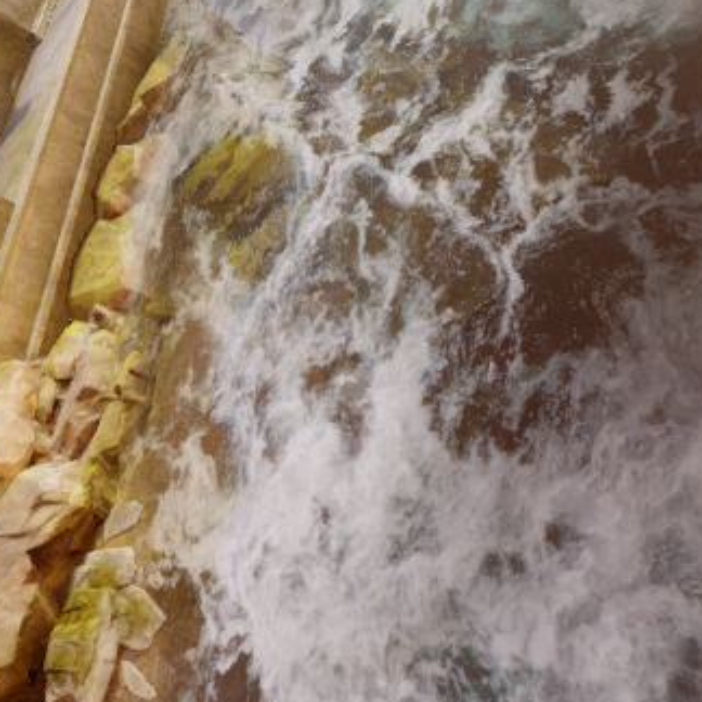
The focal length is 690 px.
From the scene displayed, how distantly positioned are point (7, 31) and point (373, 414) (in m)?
11.9

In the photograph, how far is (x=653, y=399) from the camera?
5178 millimetres

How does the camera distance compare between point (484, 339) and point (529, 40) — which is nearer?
point (484, 339)

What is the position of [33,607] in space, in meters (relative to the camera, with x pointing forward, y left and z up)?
(7.98, 3.27, -2.55)

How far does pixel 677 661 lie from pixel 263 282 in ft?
17.8

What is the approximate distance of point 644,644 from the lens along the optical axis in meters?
4.83

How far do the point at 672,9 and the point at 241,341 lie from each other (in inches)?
228

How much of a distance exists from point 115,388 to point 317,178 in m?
3.71

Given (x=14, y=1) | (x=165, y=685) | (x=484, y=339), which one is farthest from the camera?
(x=14, y=1)

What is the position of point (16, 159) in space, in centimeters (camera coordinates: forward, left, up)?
(1141, 553, 325)

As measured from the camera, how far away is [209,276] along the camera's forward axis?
31.8 ft

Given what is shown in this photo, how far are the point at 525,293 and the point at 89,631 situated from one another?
5.57 m

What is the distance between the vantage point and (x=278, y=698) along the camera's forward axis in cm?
665

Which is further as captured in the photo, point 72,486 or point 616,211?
point 72,486

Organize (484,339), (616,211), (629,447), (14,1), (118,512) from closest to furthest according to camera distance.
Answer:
1. (629,447)
2. (616,211)
3. (484,339)
4. (118,512)
5. (14,1)

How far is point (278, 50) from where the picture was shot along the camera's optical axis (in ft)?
33.7

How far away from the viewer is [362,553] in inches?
256

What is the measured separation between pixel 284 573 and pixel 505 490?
2.42 metres

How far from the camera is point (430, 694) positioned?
580 centimetres

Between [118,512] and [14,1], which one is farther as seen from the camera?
[14,1]

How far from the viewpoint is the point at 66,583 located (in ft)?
27.3

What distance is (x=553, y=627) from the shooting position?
5265 mm

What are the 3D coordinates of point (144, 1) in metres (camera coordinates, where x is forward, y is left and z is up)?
(12.95, 4.09, 6.96)
